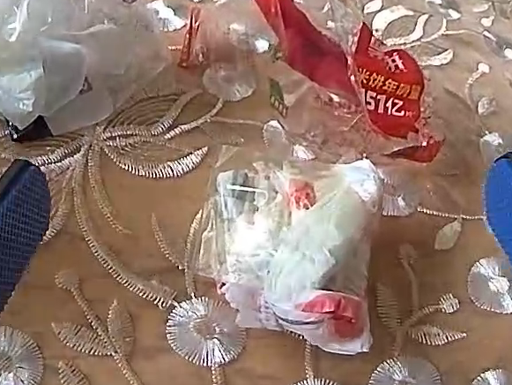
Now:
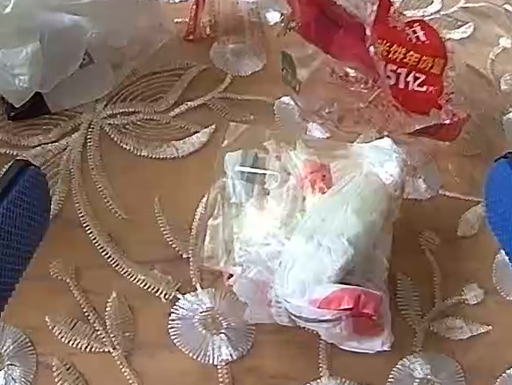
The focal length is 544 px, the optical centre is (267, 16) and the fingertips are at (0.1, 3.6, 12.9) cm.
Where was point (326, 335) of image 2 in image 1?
[311, 337]
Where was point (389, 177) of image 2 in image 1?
[368, 194]
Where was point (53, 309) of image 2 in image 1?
[58, 316]
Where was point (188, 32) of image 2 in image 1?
[181, 59]
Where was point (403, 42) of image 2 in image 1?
[382, 71]
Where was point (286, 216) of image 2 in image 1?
[273, 229]
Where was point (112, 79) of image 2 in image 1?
[110, 104]
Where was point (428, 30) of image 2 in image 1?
[407, 59]
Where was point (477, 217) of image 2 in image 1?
[454, 231]
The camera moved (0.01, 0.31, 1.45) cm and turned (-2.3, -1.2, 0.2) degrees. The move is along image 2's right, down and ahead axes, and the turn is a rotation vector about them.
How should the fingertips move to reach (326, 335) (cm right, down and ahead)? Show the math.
Same point in image 1: (311, 337)
Lens distortion: too large to triangulate
Estimated depth ≈ 11.6 cm
Right of the camera ≈ 1.4 cm
Down from the camera ≈ 7.8 cm
Offset = (right, down, depth) - fingertips = (1.4, 7.8, 11.6) - (0.1, 3.6, 12.9) = (1.3, 4.2, -1.3) cm
Between the fingers? no
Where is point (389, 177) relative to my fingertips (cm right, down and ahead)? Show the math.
Same point in image 1: (368, 194)
Lens distortion: too large to triangulate
Estimated depth ≈ 13.7 cm
Right of the camera ≈ 3.2 cm
Down from the camera ≈ 4.2 cm
Offset = (right, down, depth) - fingertips = (3.2, 4.2, 13.7) - (0.1, 3.6, 12.9) = (3.1, 0.6, 0.8) cm
Between the fingers? maybe
